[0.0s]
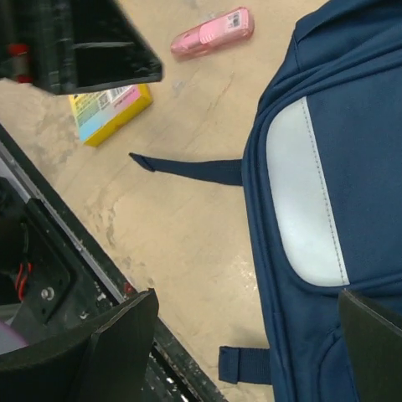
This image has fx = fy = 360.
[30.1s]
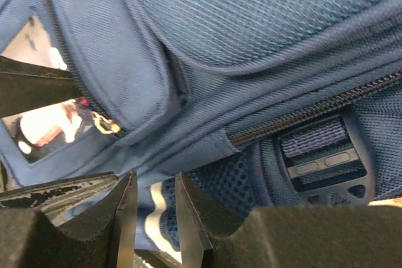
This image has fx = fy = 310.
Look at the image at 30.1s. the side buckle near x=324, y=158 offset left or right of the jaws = right: 57 mm
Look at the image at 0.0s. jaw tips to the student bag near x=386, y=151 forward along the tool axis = 86 mm
